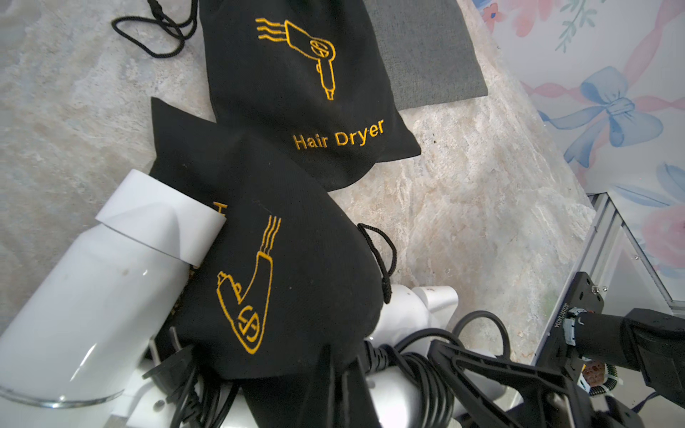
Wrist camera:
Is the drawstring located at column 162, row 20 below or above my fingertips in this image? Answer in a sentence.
The drawstring located at column 162, row 20 appears above the fingertips in the image.
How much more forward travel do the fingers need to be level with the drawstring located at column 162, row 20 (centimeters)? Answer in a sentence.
Along where the gripper points, the separation between its tips and the drawstring located at column 162, row 20 is 22.0 cm.
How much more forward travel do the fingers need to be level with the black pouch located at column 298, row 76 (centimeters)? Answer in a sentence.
Along where the gripper points, the separation between its tips and the black pouch located at column 298, row 76 is 15.3 cm.
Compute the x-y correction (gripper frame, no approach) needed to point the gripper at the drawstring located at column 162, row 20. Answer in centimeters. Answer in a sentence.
The alignment correction needed for the drawstring located at column 162, row 20 in the gripper's frame is 16.5 cm to the left and 14.2 cm up.
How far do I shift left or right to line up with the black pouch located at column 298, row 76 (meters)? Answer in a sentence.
Laterally, the black pouch located at column 298, row 76 lies away from the gripper tips by 0.031 m to the left.
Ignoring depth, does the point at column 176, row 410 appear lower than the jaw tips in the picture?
Yes.
